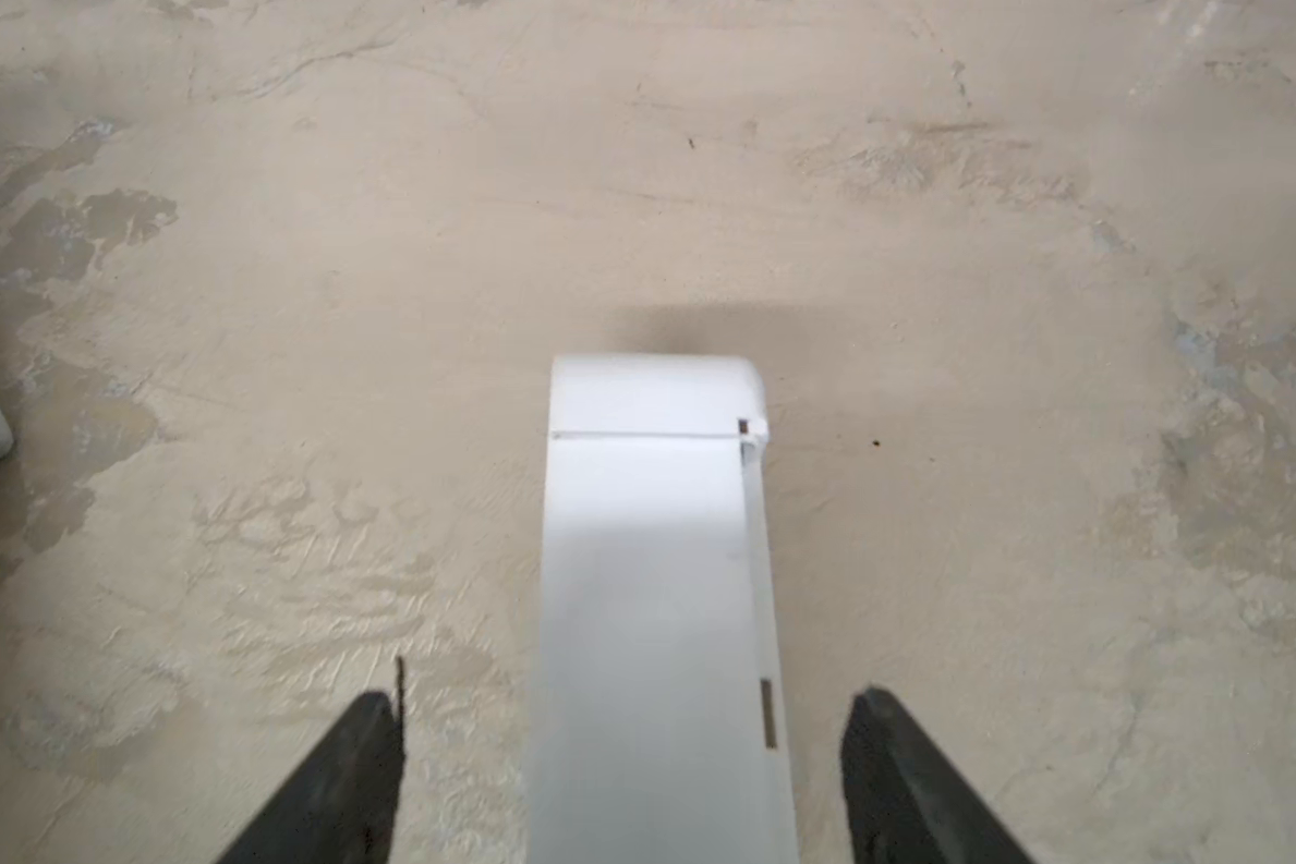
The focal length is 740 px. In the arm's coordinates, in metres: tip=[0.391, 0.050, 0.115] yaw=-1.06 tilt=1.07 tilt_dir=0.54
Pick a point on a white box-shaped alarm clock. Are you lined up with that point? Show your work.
White box-shaped alarm clock: pixel (653, 584)
Where the gripper would land if it went straight down: (635, 771)
Offset right in the picture ≈ 0.003 m
Offset up in the picture ≈ 0.028 m
Picture right, in the arm's axes = (cos(yaw), sin(yaw)) = (cos(-1.06), sin(-1.06)) = (0.489, -0.872)
Picture up, in the arm's axes = (-sin(yaw), cos(yaw)) = (0.872, 0.489)
Move = offset right × picture right + offset up × picture up = 0.003 × (0.489, -0.872) + 0.028 × (0.872, 0.489) = (0.026, 0.011) m
New position = tip + move = (0.391, 0.050) + (0.026, 0.011) = (0.417, 0.061) m
Distance to move = √(0.026² + 0.011²) = 0.028 m
Lined up (within 0.02 m)? 0.028 ≥ 0.02, so no
